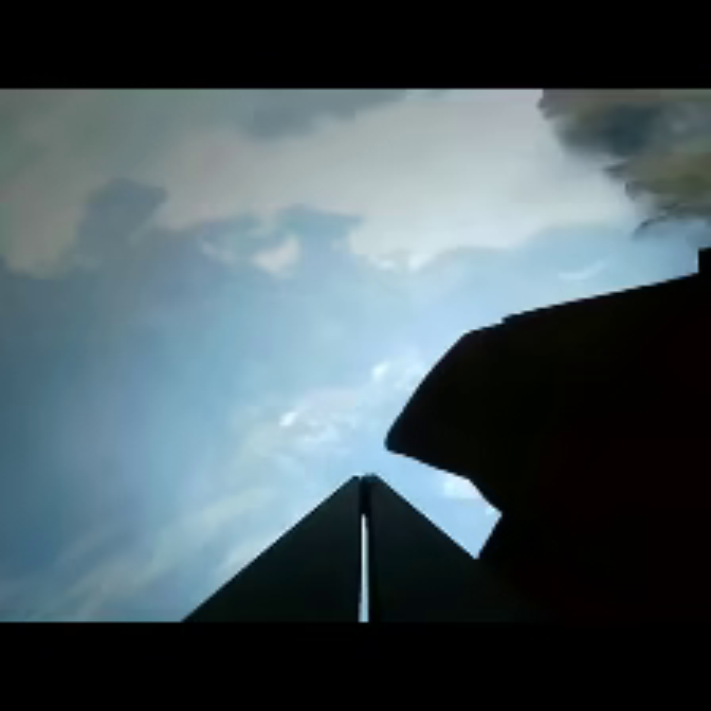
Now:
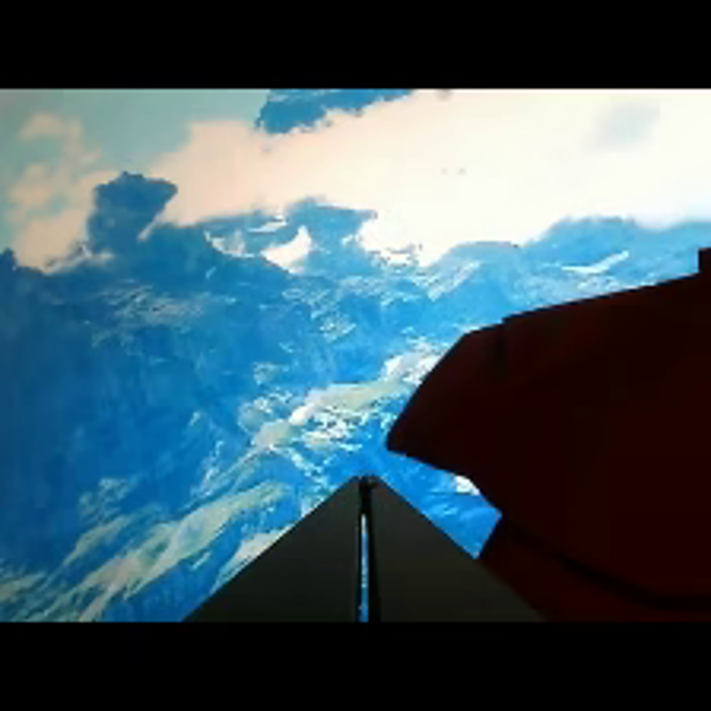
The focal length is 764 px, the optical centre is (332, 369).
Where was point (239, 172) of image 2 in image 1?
[229, 177]
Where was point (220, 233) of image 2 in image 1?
[210, 237]
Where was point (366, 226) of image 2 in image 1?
[355, 232]
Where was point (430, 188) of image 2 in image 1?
[419, 194]
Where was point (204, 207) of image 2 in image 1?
[193, 211]
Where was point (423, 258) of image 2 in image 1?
[412, 264]
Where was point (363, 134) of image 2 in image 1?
[353, 140]
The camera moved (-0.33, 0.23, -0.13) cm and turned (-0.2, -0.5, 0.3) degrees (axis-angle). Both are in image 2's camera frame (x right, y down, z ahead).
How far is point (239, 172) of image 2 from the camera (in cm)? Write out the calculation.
Match in image 1: (229, 177)
Lens distortion: small
Corrected for the turn = (229, 177) rotated by (0.2, 0.5, -0.3) degrees = (235, 175)
Parallax in x = 235 - 239 = -4 px, too small to triangulate
Estimated depth: about 58.9 cm
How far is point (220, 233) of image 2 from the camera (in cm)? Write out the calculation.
Match in image 1: (210, 237)
Lens distortion: small
Corrected for the turn = (210, 237) rotated by (0.2, 0.5, -0.3) degrees = (216, 235)
Parallax in x = 216 - 220 = -4 px, too small to triangulate
Estimated depth: about 57.8 cm
